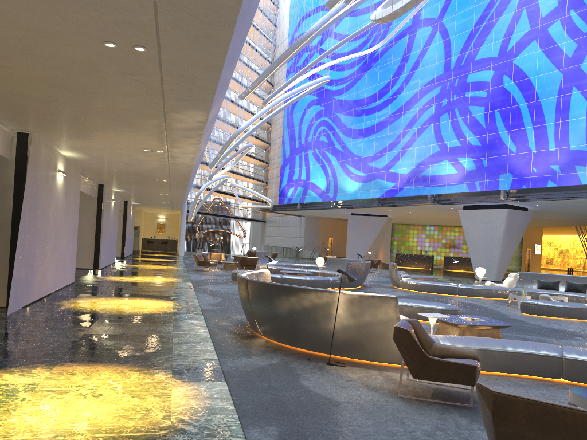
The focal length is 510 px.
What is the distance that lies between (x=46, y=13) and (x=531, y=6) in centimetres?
2791

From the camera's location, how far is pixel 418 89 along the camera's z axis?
32.9m

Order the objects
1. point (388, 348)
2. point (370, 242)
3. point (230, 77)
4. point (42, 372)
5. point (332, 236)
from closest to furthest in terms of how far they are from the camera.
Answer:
point (42, 372), point (388, 348), point (230, 77), point (370, 242), point (332, 236)

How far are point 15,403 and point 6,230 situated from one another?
6.25 meters

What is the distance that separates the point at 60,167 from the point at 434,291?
12.6 metres

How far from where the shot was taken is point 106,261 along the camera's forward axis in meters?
22.4

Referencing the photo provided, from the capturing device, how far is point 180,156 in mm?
11992

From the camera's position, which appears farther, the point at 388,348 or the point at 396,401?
the point at 388,348

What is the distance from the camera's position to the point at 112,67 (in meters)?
5.68

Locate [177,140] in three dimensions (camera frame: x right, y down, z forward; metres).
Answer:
(-2.26, -1.89, 9.94)

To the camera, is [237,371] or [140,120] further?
[140,120]

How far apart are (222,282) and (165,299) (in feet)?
18.0

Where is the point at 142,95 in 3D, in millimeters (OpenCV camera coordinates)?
(-2015, -1895, 6777)

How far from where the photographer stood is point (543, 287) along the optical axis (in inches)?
697

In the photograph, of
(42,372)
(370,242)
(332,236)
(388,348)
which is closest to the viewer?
(42,372)

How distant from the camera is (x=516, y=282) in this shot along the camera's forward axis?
18.2 meters

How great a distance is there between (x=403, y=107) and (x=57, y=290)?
26.9 meters

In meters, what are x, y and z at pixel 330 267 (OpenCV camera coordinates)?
(1.59, 1.31, 21.89)

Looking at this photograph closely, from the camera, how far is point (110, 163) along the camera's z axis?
14.0 metres

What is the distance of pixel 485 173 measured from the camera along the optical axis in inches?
1102

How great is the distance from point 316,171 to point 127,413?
1543 inches

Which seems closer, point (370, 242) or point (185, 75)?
point (185, 75)

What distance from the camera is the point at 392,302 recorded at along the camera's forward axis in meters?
6.67
